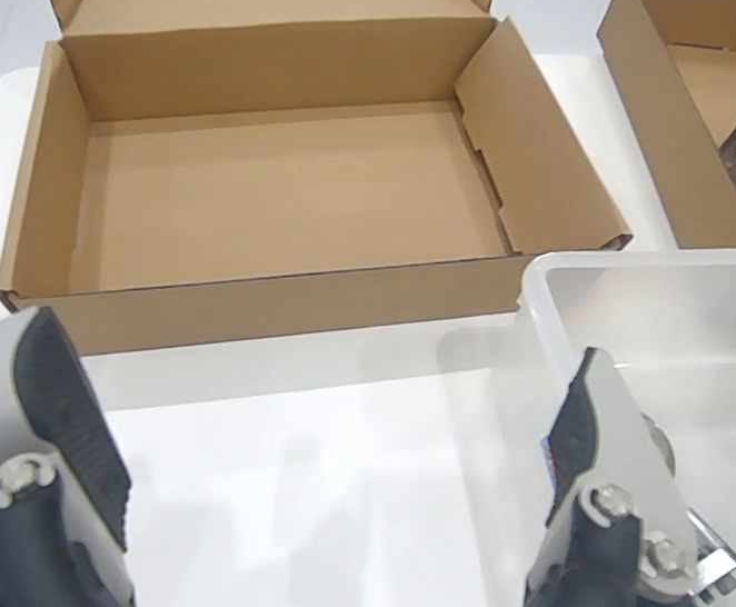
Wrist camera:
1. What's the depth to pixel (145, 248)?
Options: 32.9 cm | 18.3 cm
32.9 cm
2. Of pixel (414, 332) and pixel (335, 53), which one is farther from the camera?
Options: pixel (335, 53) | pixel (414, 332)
pixel (335, 53)
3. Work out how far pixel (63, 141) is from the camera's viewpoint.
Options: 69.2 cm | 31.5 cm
31.5 cm
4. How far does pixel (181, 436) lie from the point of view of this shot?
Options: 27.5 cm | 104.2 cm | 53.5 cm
27.5 cm
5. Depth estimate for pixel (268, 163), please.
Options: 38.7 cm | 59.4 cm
38.7 cm
